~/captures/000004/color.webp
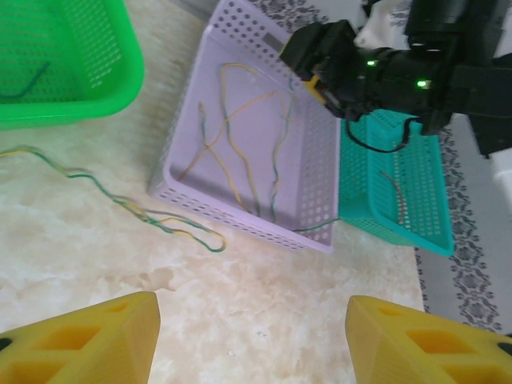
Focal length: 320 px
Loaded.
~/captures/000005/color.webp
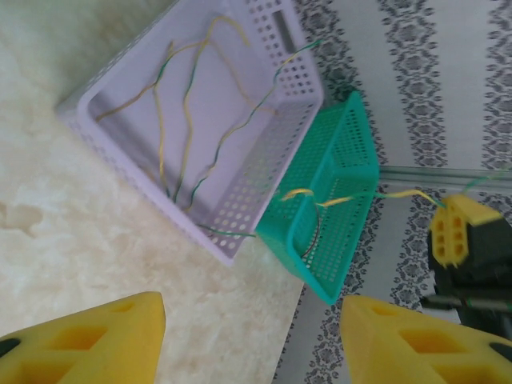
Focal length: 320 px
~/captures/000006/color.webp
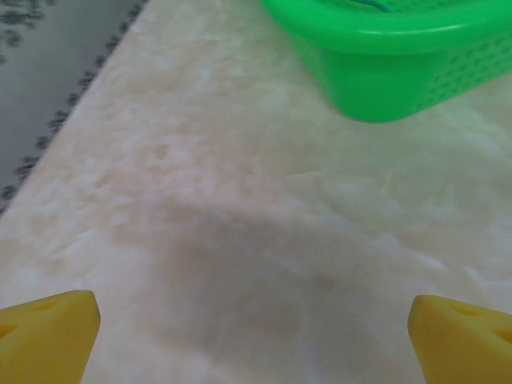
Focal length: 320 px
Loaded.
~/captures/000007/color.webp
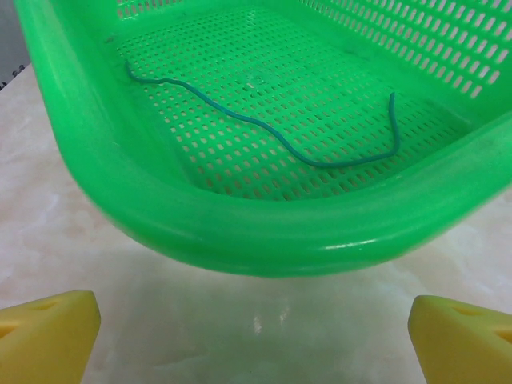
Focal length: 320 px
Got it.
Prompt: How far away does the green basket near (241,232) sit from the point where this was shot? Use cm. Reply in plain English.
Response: In camera coordinates, the green basket near (241,232) has a depth of 6.3 centimeters.

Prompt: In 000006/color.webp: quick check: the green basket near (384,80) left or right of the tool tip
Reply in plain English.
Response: Horizontally, the green basket near (384,80) is offset from the gripper to the right.

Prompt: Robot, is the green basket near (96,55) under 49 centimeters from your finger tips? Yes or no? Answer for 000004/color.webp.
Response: Yes.

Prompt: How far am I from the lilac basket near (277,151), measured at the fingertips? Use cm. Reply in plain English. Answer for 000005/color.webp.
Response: The Euclidean distance from the gripper fingertips to the lilac basket near (277,151) is 41.1 centimeters.

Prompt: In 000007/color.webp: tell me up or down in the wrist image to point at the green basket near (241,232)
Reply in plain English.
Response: From the wrist cam's viewpoint, getting the tool on the green basket near (241,232) means going up.

